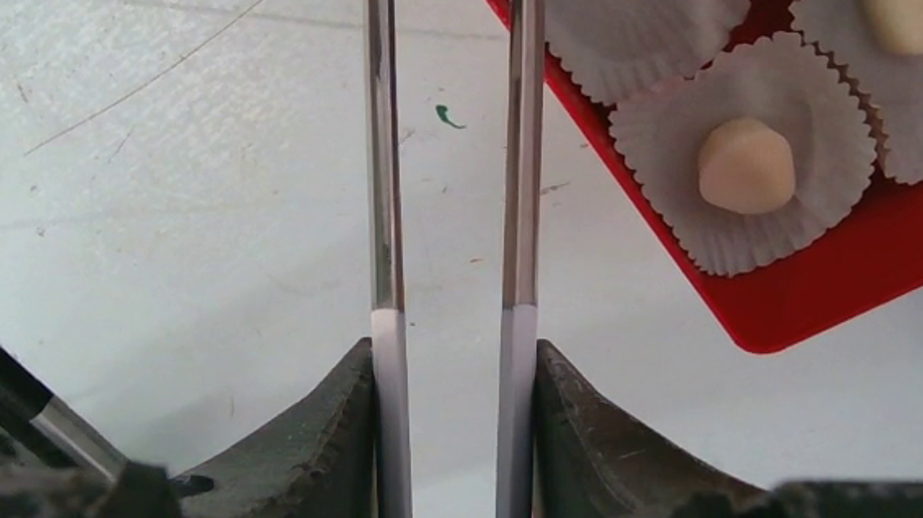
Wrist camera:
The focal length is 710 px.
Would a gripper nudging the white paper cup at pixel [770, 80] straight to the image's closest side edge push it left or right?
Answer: right
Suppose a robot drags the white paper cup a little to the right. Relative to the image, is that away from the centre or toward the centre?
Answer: away from the centre
